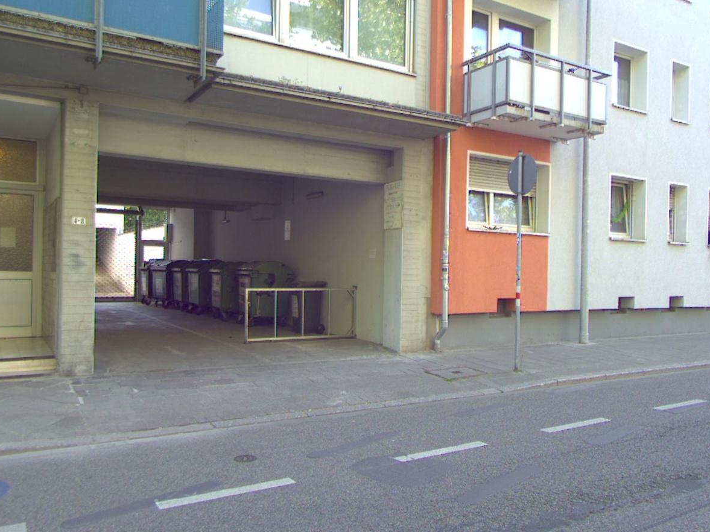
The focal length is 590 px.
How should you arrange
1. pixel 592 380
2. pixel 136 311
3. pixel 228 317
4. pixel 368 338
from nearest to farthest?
pixel 592 380
pixel 368 338
pixel 228 317
pixel 136 311

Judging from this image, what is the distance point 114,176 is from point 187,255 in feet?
22.7

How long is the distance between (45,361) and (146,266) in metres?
12.2

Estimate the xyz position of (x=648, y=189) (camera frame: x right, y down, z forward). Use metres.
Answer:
(6.60, -1.66, 13.59)

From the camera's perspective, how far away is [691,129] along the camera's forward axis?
14.5 m

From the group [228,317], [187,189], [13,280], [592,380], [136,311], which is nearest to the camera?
[592,380]

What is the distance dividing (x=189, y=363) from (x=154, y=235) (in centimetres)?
1421

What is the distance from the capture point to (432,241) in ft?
33.8

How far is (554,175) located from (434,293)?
147 inches

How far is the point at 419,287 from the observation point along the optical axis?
1033cm

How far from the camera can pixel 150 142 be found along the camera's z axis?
836 centimetres

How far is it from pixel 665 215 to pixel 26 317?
1389 centimetres

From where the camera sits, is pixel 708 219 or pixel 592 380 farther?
pixel 708 219

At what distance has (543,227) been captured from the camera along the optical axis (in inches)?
464

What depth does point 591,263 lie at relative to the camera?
1254cm

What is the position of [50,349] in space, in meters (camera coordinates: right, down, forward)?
(-3.92, 1.03, 7.53)

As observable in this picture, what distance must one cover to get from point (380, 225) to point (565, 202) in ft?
13.2

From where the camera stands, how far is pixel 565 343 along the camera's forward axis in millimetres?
11434

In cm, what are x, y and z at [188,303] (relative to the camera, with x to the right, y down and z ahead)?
(-475, 102, 1672)

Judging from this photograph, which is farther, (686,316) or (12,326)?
(686,316)

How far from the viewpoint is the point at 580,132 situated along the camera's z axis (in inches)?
440

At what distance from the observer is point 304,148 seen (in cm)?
973

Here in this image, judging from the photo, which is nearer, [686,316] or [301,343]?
[301,343]
